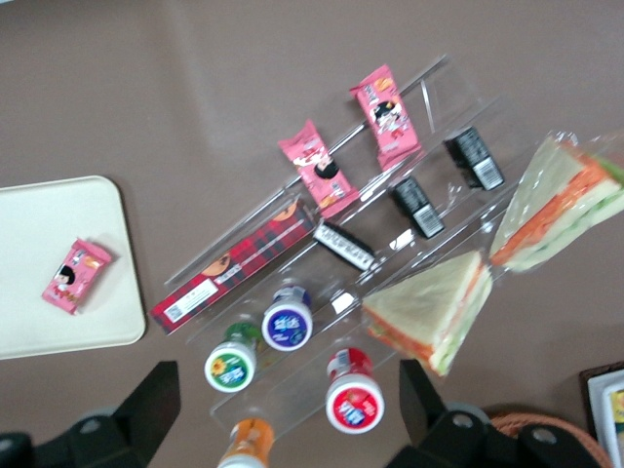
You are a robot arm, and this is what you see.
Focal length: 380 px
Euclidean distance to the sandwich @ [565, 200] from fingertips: 30.4 centimetres
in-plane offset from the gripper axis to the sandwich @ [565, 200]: right by 23.2 centimetres; up by 6.1 centimetres
